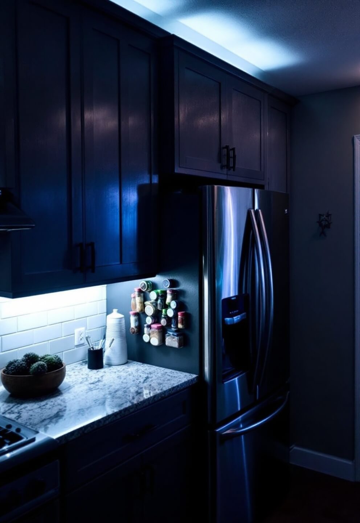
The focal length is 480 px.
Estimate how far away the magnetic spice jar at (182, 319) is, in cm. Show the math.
Endpoints: (182, 311), (181, 329)
Physical span ≈ 8.4 cm
Span in pixels = √((182 - 181)² + (329 - 311)²) = 18 px
Depth = focal length · physical span / span in pixels = 480 · 8.4 / 18 = 224.0 cm
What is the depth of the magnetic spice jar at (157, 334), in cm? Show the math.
Endpoints: (156, 323), (156, 346)
Physical span ≈ 11.0 cm
Span in pixels = 346 - 323 = 23 px
Depth = focal length · physical span / span in pixels = 480 · 11.0 / 23 = 229.6 cm
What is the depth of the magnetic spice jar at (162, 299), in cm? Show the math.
Endpoints: (162, 289), (161, 310)
Physical span ≈ 10.2 cm
Span in pixels = √((162 - 161)² + (310 - 289)²) = 21 px
Depth = focal length · physical span / span in pixels = 480 · 10.2 / 21 = 233.1 cm
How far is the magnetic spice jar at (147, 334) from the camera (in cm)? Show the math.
Endpoints: (146, 323), (146, 342)
Physical span ≈ 9.3 cm
Span in pixels = 342 - 323 = 19 px
Depth = focal length · physical span / span in pixels = 480 · 9.3 / 19 = 234.9 cm
